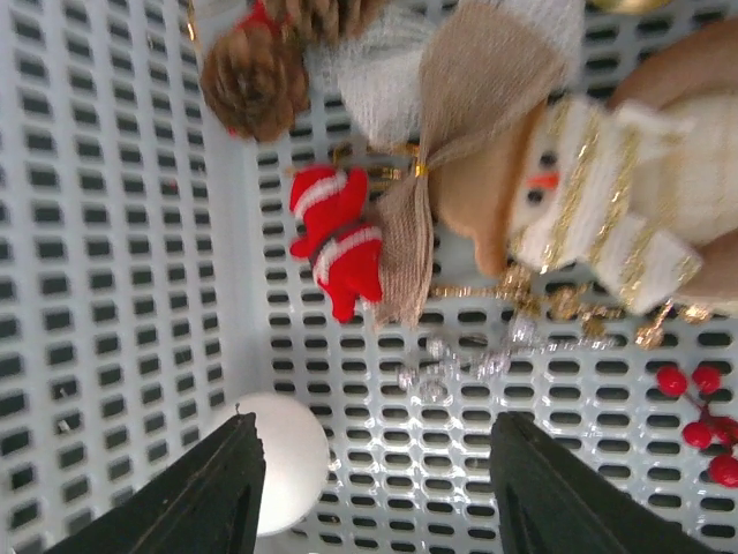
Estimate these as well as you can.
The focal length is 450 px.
Would cropping away the left half of this picture keep the red ornament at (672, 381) in view?
yes

To keep a tool well away from the red ornament, on which side of the burlap bow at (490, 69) should it wait, right or left in the image?
left

Swinging the camera right or left: which one points it more away from the burlap bow?
left

